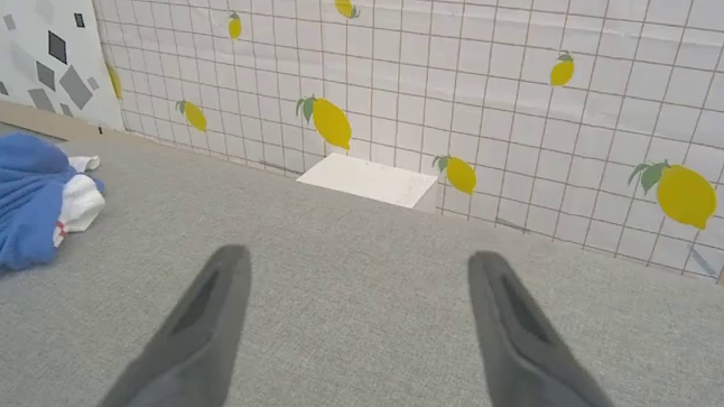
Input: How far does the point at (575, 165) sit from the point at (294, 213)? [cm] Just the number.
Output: 54.0
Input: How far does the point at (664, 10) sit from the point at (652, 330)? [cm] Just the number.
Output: 52.5
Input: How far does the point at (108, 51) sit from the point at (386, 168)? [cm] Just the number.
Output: 66.6
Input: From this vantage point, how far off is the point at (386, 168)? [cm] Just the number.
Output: 95.8
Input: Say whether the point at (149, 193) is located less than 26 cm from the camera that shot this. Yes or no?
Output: No
